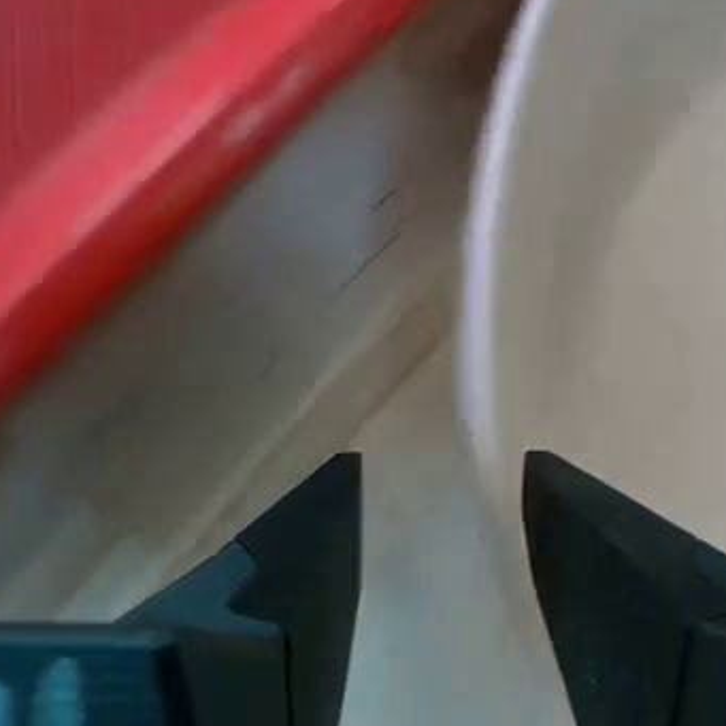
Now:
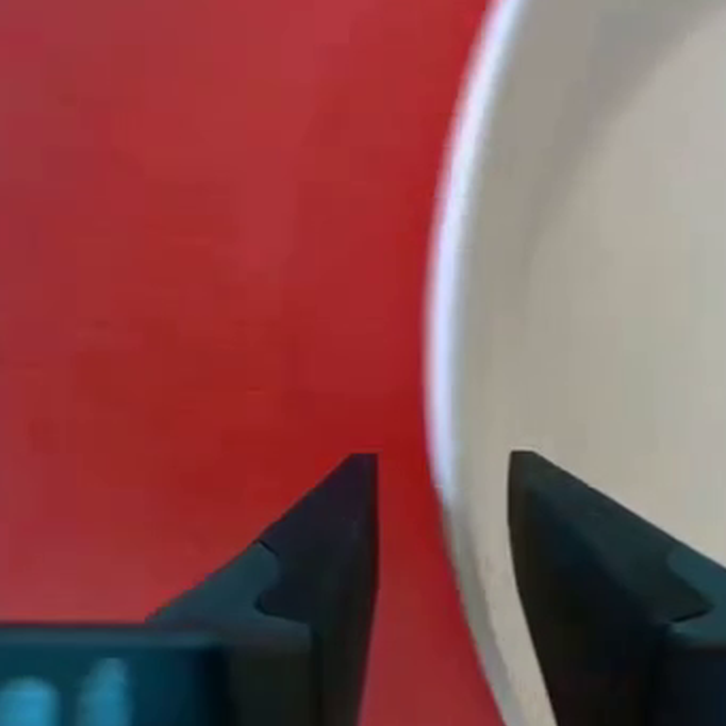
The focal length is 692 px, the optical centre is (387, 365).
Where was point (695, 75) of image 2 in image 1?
out of view
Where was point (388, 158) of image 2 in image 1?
out of view
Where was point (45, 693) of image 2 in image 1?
on the gripper
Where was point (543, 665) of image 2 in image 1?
on the gripper
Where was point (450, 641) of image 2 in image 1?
out of view
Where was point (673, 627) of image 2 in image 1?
on the gripper
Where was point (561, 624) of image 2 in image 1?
on the gripper
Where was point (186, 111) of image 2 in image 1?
out of view
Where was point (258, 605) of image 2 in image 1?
on the gripper
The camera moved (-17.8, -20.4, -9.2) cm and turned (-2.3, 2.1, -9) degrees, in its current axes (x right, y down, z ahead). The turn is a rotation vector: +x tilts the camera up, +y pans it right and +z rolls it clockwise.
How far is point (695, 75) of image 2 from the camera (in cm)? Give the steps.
Match in image 1: out of view, so can't triangulate
Depth by eye ≈ 12.5 cm
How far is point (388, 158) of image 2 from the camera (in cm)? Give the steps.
Match in image 1: out of view, so can't triangulate
Depth by eye ≈ 12.2 cm
